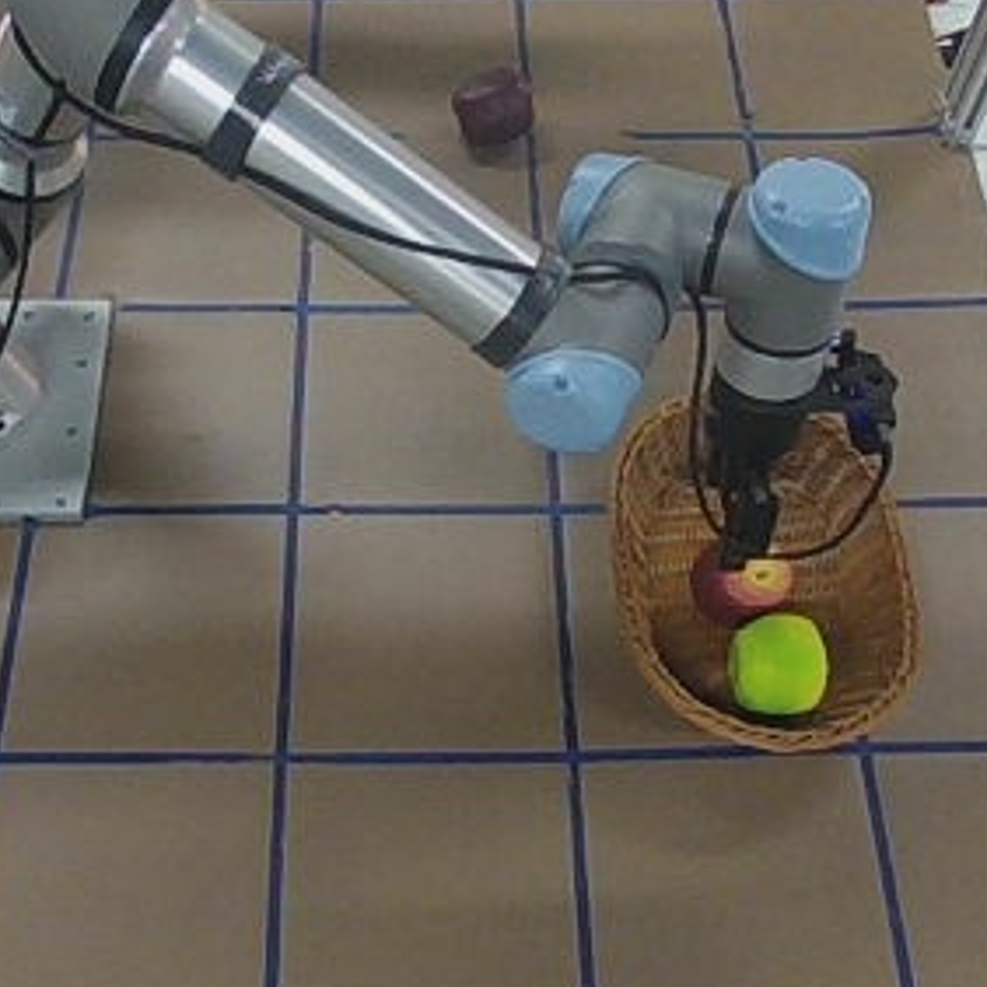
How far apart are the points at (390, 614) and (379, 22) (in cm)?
78.8
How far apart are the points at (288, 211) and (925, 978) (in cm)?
72.4
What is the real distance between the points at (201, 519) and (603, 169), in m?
0.511
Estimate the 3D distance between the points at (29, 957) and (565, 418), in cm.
58.5
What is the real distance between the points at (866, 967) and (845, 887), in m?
0.062
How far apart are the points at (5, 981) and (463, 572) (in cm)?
50.1
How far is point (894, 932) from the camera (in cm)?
98.8
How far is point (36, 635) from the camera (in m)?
1.123
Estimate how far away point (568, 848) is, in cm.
102.5
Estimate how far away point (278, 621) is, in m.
1.126
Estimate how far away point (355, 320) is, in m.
1.298
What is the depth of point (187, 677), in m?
1.103
